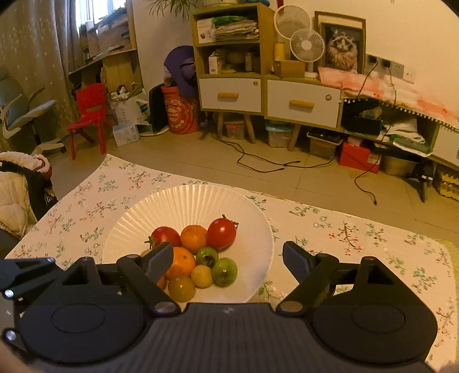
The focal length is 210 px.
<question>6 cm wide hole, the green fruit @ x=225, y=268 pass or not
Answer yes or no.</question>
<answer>Yes</answer>
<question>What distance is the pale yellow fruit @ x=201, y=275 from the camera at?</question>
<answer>Approx. 21.4 cm</answer>
